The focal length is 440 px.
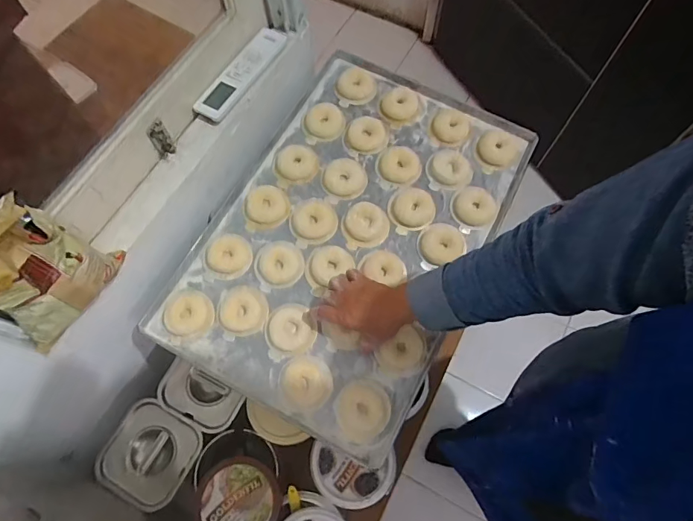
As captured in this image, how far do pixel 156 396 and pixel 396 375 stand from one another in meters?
0.395

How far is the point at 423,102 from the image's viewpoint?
2.579 feet

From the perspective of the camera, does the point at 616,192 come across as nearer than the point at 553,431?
Yes

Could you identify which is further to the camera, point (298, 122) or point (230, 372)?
point (298, 122)

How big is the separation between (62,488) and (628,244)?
2.350ft

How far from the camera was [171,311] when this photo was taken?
2.145 ft

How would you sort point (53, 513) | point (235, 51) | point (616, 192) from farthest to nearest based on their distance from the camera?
1. point (235, 51)
2. point (53, 513)
3. point (616, 192)

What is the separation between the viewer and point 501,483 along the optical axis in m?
0.670

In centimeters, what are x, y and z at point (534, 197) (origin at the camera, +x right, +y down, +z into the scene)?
(61.8, -20.6, 144.0)

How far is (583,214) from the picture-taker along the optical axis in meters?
0.359

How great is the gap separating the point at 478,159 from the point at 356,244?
26.5cm

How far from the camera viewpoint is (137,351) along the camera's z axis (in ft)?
2.428

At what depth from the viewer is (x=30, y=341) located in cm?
52.3

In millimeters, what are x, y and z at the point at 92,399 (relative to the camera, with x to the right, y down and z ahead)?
(-397, 217, 686)

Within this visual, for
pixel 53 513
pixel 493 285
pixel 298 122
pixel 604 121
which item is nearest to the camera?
pixel 493 285

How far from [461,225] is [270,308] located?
332 millimetres

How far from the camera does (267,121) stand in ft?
2.385

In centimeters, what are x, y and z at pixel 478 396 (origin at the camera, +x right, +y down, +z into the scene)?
(37.4, 38.4, 124.0)

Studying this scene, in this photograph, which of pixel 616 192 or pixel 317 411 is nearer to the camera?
pixel 616 192

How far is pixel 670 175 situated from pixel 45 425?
755 millimetres

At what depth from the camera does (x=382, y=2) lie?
1698 millimetres

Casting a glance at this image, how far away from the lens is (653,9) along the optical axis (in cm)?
96.6

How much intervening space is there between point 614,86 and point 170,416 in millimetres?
1299
